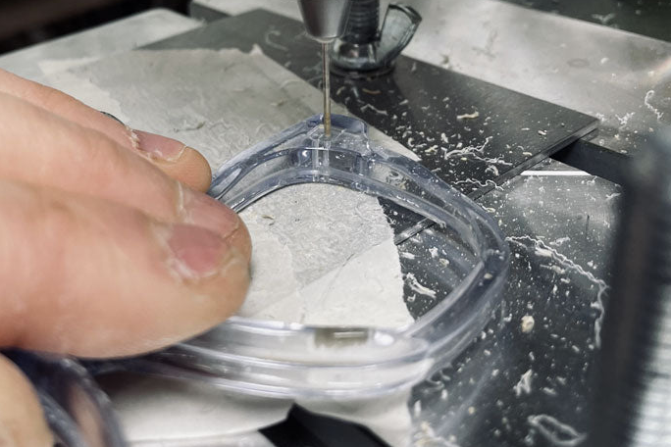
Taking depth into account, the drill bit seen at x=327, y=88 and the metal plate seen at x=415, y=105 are 3.6cm apart.
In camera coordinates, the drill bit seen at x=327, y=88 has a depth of 21.8cm.
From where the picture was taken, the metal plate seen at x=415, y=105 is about 24.5cm away.
